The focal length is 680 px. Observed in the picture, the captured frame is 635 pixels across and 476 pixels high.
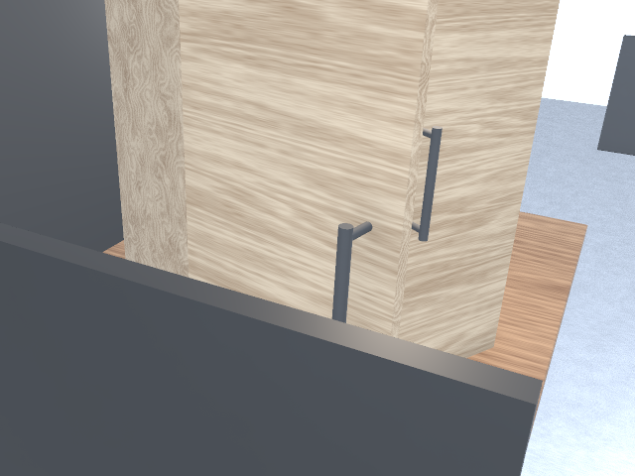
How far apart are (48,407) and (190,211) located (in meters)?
0.231

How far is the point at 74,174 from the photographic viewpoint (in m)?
1.527

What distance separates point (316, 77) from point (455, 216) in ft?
1.329

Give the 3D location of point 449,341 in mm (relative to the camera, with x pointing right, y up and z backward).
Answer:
(183, -144, -952)

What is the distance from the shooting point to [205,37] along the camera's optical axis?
0.557m

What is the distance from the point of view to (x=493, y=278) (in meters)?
0.952

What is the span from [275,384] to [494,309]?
67.1cm

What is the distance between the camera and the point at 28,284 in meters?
0.432

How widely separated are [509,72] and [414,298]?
297 millimetres

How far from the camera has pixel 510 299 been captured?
115.7 centimetres

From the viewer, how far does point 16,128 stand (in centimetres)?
134.6

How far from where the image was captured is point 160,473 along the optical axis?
1.464 ft

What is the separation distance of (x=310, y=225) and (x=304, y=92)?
107 mm

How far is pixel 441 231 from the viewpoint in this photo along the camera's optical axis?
851mm

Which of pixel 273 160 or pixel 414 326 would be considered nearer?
pixel 273 160

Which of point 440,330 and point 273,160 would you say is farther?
point 440,330

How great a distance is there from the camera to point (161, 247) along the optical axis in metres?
0.738

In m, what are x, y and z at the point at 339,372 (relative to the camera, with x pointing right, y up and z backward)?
(0.011, -0.069, -0.349)

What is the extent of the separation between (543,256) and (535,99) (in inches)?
20.80

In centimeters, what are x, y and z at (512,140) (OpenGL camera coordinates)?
(24.3, 12.2, -86.1)
